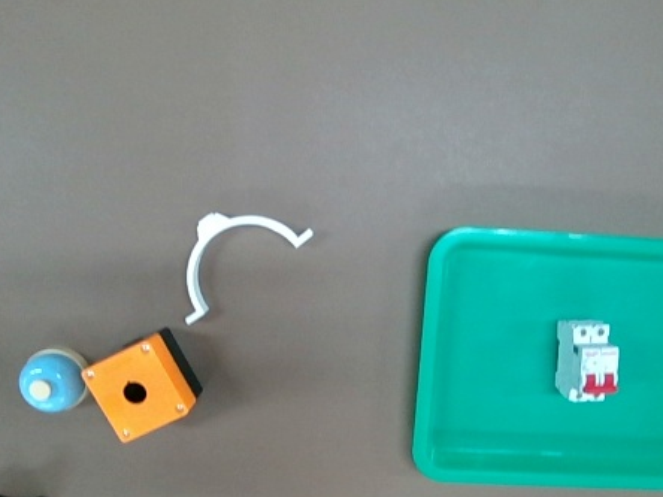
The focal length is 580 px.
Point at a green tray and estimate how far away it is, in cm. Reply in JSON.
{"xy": [495, 423], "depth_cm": 61.9}
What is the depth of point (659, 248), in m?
0.55
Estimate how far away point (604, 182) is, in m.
0.56
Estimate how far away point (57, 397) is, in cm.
55.9
